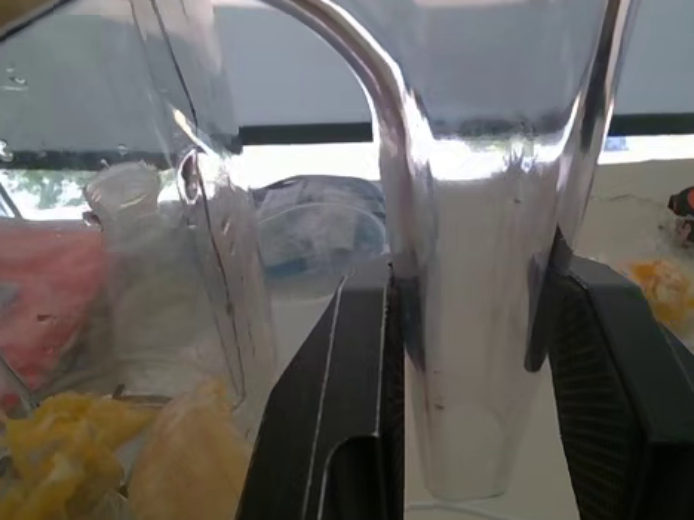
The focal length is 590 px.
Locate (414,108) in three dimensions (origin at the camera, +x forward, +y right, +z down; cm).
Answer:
(7.4, 0.9, -1.9)

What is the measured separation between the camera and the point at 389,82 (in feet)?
0.246

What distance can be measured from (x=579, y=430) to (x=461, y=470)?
3.9cm

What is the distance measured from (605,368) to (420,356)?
0.031 m

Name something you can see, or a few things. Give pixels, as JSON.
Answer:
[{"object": "clear handle", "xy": [473, 317]}]

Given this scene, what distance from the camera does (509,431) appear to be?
10.6 cm

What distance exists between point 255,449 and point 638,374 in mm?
42

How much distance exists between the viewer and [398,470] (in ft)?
0.224

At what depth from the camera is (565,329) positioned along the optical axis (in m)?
0.079

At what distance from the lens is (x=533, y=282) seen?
0.083m

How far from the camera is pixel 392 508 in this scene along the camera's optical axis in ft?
0.219

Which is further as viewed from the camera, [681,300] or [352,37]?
[681,300]

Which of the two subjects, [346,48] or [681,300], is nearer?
[346,48]

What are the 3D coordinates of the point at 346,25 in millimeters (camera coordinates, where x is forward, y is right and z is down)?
(73, 0, -30)

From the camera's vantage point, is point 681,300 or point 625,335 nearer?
point 625,335

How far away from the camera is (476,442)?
4.05 inches

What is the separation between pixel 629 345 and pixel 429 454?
0.050 m

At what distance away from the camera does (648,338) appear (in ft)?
0.224
